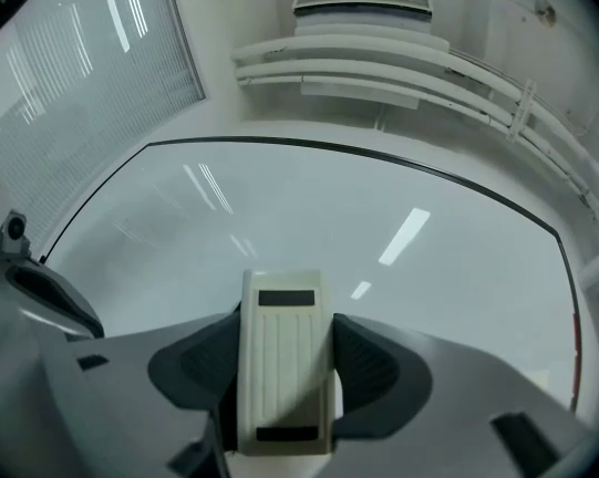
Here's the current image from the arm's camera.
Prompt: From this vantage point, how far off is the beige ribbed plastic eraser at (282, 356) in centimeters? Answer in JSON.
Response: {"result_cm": 7.8}

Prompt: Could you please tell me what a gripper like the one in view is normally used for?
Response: It is used to grasp and hold objects.

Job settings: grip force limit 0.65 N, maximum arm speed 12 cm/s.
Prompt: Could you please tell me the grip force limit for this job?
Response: 0.65 N

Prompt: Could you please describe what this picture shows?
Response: A gripper with dark pads holds a pale, ribbed plastic object in front of a glossy white surface with a dark edge, with white pipes and a blind-like panel in the background.

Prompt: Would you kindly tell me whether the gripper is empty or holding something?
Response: Holding something

